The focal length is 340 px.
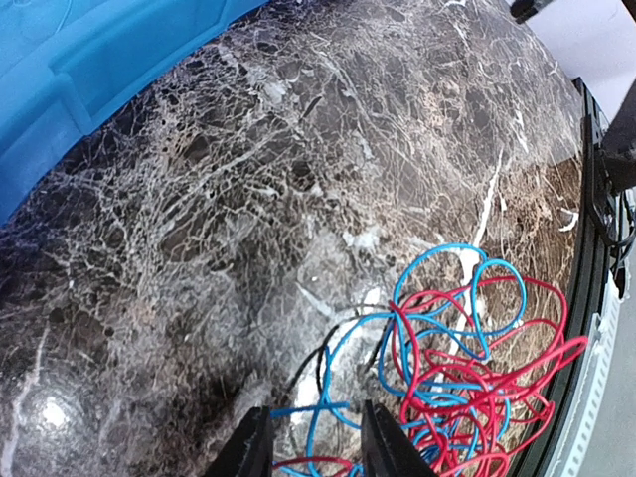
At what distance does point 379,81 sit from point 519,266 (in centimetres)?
14.4

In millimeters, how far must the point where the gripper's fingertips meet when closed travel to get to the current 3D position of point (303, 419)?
31

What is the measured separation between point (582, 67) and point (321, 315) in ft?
1.943

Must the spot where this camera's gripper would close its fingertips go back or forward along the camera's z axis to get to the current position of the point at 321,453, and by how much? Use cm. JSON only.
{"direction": "forward", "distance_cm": 2.6}

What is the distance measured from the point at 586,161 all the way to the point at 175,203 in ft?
1.359

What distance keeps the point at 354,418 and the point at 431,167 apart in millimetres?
133

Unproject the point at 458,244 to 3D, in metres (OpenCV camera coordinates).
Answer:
(0.077, 0.003, 0.166)

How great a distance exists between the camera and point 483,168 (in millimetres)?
196

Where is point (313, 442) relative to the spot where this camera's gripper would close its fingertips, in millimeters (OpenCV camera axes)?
(-1, 26, 26)

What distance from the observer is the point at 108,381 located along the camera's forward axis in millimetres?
96

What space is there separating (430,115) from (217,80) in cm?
12.4

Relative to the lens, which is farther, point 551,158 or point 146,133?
point 551,158

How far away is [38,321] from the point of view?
90mm

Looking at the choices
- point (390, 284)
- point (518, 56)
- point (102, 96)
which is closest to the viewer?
point (102, 96)

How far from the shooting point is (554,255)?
0.214 m

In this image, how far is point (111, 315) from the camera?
0.335 ft

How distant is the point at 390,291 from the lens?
0.147m

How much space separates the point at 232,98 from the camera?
13.8 cm

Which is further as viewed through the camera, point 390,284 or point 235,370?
point 390,284

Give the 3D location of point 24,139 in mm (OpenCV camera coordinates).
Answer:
(-71, -25, 62)

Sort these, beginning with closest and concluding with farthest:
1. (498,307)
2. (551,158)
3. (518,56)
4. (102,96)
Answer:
(102,96)
(498,307)
(551,158)
(518,56)

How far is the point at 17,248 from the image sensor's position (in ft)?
0.301

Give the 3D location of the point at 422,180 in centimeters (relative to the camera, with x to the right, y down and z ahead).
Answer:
(5.9, -3.1, 17.1)

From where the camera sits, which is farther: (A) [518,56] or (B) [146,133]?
(A) [518,56]

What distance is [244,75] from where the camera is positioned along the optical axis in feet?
0.471

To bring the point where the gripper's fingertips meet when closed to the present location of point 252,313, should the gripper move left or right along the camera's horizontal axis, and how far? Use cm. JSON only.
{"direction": "left", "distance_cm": 2.3}

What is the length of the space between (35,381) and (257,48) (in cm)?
17.3
